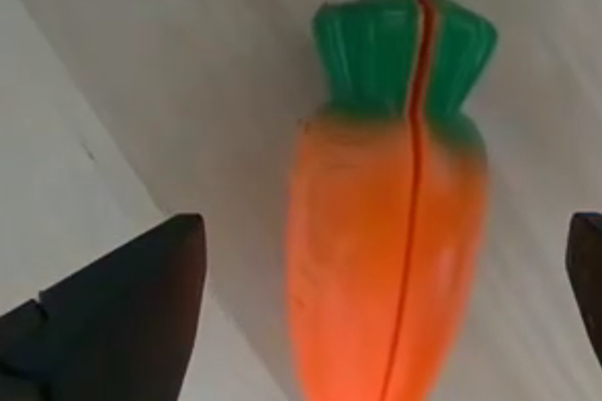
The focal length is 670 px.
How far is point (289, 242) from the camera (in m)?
0.122
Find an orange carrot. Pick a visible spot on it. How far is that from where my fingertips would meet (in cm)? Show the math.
Where the fingertips would meet: pixel (394, 249), depth ≈ 11.0 cm
Orange carrot: pixel (388, 269), depth ≈ 11.4 cm
Ahead = object depth − fingertip depth = 11.4 − 11.0 = 0.4 cm
Right of the fingertips ≈ -0.1 cm
Down from the fingertips ≈ 0.4 cm
Distance = √(ahead² + right² + down²) = √(0.4² + (-0.1)² + 0.4²) = 0.6 cm
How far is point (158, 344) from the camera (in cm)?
8.6
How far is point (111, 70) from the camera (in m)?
0.144
